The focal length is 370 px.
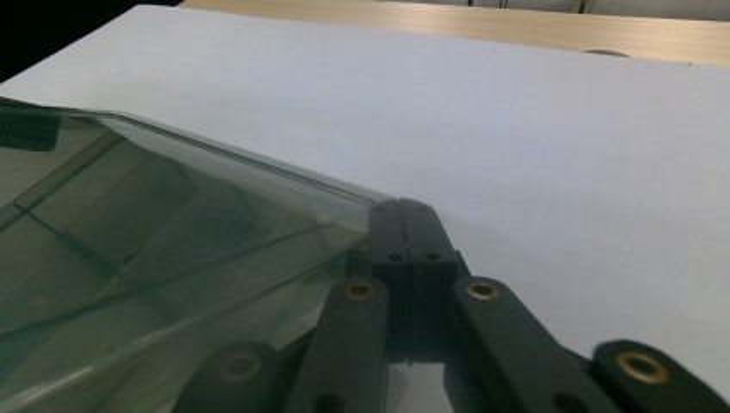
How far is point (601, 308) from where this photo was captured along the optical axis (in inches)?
5.82

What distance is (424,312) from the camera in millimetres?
83

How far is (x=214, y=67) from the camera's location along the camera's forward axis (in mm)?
336

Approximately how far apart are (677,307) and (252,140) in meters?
0.24

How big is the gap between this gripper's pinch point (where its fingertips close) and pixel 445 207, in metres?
0.09

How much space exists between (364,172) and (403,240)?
12.9cm

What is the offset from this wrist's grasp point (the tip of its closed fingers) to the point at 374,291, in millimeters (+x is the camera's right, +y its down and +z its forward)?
(-7, 9, -38)

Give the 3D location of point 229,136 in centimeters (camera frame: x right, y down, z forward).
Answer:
(-9.4, -5.0, 26.4)

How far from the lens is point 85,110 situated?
12.70 inches

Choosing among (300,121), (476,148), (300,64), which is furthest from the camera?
(300,64)

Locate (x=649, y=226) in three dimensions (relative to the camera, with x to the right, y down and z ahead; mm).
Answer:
(129, 9, 167)

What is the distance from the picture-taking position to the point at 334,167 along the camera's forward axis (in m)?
0.23

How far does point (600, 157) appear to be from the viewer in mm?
197

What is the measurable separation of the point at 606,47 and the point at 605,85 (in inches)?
3.40

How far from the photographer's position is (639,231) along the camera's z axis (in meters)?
0.17

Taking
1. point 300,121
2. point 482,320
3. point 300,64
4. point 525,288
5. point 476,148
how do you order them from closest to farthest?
point 482,320 < point 525,288 < point 476,148 < point 300,121 < point 300,64

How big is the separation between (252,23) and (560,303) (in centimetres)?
38.5

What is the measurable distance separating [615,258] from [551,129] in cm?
8.7

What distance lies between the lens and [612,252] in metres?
0.16

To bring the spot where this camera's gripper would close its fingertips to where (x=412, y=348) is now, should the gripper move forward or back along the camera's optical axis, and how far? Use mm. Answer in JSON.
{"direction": "back", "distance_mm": 28}

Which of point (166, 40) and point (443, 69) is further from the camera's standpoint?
point (166, 40)

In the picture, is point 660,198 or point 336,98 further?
point 336,98

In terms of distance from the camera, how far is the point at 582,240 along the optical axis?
6.63 inches

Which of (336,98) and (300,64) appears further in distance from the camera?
(300,64)

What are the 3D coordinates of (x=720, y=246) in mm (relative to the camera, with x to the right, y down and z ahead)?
(150, 17, 156)

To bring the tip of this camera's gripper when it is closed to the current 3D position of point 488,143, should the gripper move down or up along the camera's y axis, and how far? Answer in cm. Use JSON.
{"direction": "up", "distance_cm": 4.5}
